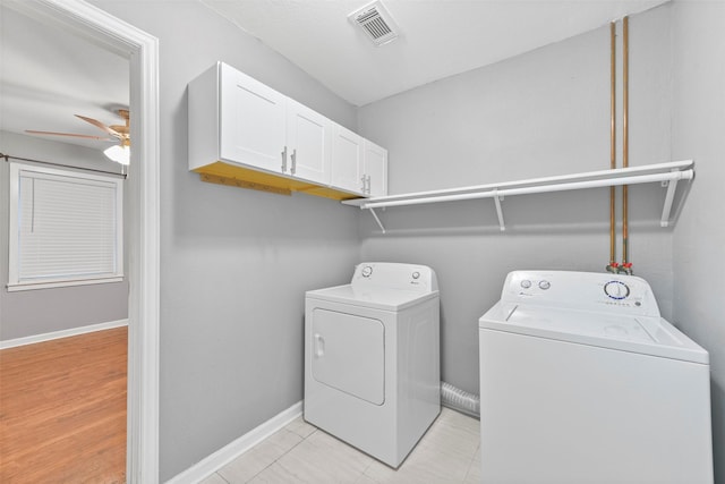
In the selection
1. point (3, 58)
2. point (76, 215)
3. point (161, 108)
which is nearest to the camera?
point (161, 108)

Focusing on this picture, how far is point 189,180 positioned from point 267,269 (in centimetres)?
68

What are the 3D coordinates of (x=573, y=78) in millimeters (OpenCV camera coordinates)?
(1303, -1006, 1759)

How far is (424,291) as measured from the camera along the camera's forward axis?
6.46 feet

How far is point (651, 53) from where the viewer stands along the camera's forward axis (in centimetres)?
155

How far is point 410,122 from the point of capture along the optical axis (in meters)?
2.37

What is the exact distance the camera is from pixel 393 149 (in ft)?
8.08

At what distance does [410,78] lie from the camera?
87.6 inches

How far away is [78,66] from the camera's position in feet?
6.98

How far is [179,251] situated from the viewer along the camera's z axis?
1.42m

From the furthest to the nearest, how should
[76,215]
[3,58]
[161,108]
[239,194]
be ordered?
[76,215], [3,58], [239,194], [161,108]

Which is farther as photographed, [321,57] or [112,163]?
[112,163]

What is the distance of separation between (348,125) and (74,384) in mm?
3313

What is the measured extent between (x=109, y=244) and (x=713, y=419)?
580 cm

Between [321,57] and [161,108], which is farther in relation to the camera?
[321,57]

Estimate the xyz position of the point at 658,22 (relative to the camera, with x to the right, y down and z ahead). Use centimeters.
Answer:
(160, -118, 154)

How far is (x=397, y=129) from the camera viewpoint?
96.3 inches

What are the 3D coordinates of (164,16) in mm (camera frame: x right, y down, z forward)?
(-953, -1087, 1375)

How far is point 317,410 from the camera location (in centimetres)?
187

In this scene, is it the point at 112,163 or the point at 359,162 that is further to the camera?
the point at 112,163

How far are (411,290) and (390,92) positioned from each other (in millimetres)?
1668

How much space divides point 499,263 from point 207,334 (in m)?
1.86

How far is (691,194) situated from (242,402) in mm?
2486
